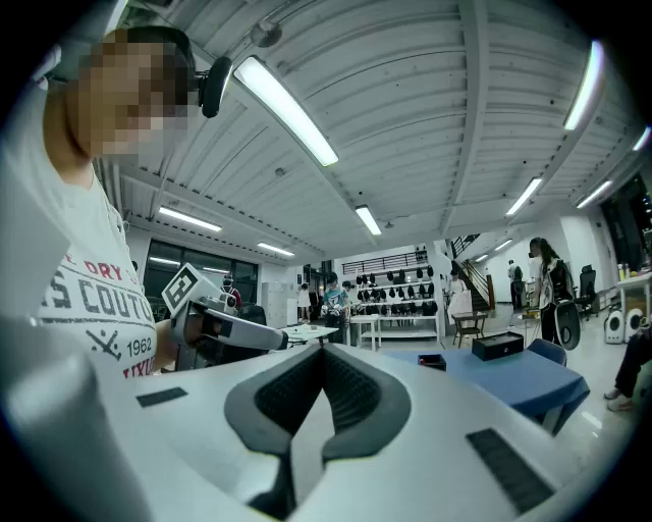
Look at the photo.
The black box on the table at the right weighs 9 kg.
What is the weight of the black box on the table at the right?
9 kg

What's the distance between the spot at <318, 181> and the spot at <432, 360>? A rough figure will do.
236 centimetres

How far away from the viewer does the spot at <315, 283> sit? A rough figure will do.
500 centimetres

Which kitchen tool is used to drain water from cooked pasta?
A colander

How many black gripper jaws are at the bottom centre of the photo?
Two

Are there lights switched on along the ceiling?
Yes, they are on

Taking the spot at <283, 129> as the closer one, how much farther is the spot at <318, 181>? A rough figure will do.
94 centimetres

From this vantage point, how far off is the spot at <432, 360>? A rough figure will do.
43 centimetres

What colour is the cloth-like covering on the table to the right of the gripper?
Blue

